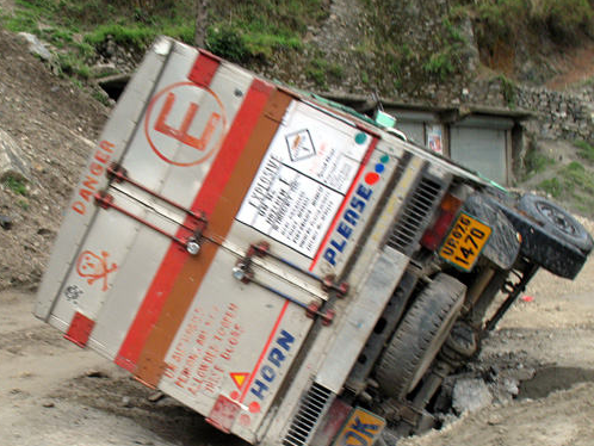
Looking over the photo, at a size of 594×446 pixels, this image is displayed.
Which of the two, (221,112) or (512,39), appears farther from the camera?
(512,39)

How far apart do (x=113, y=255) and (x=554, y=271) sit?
3.48 meters

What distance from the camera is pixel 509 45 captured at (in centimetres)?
2936

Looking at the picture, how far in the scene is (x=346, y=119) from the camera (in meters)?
5.68

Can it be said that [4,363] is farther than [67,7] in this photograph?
No

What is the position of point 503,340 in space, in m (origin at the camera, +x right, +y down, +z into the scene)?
(2.24, 1.28, 9.27)

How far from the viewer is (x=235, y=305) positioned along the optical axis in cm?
567

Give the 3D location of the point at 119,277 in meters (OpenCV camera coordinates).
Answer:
(-1.22, 0.37, 5.76)

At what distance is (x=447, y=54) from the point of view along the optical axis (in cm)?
2685

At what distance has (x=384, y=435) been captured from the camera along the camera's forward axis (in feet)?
19.8

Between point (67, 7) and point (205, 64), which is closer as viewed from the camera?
point (205, 64)

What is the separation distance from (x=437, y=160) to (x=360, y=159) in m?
0.55

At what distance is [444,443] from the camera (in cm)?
585

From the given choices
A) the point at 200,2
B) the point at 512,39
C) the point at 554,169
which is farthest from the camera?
the point at 512,39

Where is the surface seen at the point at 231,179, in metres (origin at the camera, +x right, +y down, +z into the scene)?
(-0.44, -0.29, 5.66)

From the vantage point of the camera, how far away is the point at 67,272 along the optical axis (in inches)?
228

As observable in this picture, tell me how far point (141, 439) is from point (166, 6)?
18.2 m

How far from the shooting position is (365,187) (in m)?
5.65

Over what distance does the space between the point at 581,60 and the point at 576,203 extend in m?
10.6

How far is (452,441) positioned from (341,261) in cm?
149

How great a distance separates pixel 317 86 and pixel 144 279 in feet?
61.6

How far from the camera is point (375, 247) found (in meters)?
5.65

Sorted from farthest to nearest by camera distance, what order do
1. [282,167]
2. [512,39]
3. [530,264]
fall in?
1. [512,39]
2. [530,264]
3. [282,167]
